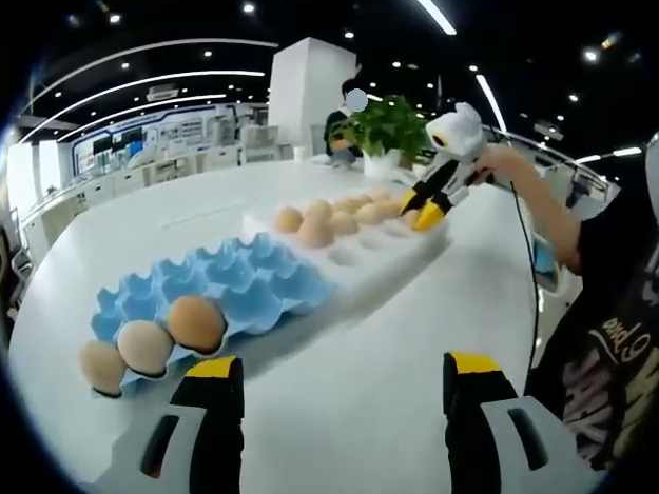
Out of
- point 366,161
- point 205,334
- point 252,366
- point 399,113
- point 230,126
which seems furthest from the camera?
point 230,126

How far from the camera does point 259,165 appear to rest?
964 millimetres

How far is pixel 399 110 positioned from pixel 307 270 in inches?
27.27

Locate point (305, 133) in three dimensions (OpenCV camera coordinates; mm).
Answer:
(-355, -1622, 2882)

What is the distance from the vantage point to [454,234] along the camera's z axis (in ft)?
1.27

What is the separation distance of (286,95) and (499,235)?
351.2 cm

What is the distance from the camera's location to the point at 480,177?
288 millimetres

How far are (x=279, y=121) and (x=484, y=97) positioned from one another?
13.721 feet

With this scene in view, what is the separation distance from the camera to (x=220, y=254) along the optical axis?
0.24 m

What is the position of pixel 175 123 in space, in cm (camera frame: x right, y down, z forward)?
(-371.4, -297.3, 379.8)

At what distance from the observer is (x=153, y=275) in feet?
0.60

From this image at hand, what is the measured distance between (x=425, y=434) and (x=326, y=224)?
0.765ft

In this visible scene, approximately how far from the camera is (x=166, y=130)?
371.1 cm

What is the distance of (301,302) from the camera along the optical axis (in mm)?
172

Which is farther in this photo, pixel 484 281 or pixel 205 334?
pixel 484 281

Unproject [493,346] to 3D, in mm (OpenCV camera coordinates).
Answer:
(161, 97, 159)

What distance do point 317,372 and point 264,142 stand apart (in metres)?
3.03

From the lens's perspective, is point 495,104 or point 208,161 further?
point 495,104

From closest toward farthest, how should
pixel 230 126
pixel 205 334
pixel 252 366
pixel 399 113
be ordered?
pixel 205 334, pixel 252 366, pixel 399 113, pixel 230 126

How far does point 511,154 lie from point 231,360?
0.41 meters

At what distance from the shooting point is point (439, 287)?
0.797 feet

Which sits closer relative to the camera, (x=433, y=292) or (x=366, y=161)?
(x=433, y=292)

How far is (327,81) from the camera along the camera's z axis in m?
2.72
